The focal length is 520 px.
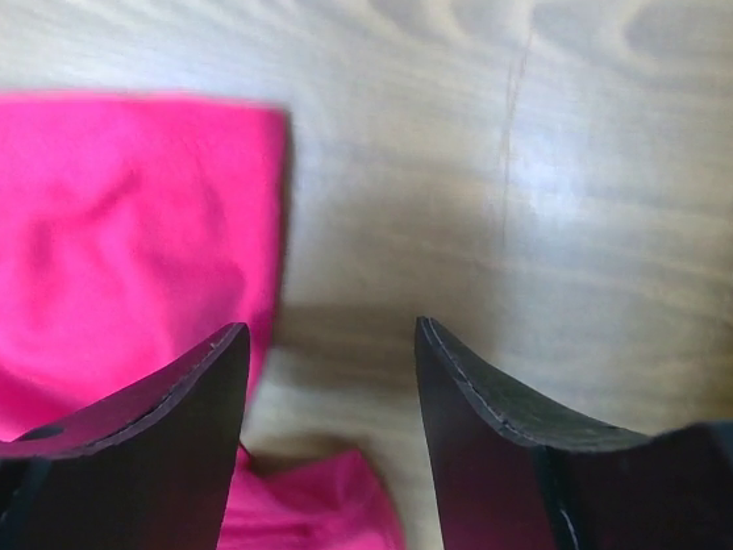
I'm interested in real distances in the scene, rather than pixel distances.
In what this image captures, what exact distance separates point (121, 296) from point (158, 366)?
25 millimetres

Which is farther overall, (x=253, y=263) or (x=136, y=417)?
(x=253, y=263)

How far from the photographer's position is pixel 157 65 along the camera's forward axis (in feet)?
0.464

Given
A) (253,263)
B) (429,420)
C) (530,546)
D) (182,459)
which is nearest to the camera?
(530,546)

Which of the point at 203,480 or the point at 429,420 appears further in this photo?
the point at 429,420

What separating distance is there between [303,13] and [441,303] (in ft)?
0.287

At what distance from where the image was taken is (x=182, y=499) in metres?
0.091

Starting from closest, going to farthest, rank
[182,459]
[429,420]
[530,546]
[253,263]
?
[530,546]
[182,459]
[429,420]
[253,263]

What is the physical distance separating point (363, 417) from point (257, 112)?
96 millimetres

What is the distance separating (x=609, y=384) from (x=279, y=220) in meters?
0.106

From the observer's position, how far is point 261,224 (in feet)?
0.485

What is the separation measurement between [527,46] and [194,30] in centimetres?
8.9

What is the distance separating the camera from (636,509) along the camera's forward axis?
4.3 centimetres

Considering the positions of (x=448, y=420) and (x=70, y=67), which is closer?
(x=448, y=420)

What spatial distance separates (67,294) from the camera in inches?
6.22

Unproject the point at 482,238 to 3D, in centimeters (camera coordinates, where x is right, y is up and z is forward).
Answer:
(3.2, 1.0, 14.5)

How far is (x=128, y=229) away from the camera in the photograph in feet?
0.498

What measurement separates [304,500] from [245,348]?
5.6cm

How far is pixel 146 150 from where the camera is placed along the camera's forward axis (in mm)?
145

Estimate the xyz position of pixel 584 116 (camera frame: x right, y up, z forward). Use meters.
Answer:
(0.056, 0.041, 0.134)

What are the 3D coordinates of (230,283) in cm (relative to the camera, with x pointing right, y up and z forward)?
(-4.0, -0.2, 15.4)

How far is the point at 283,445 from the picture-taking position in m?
0.166

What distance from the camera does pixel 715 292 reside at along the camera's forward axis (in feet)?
0.465
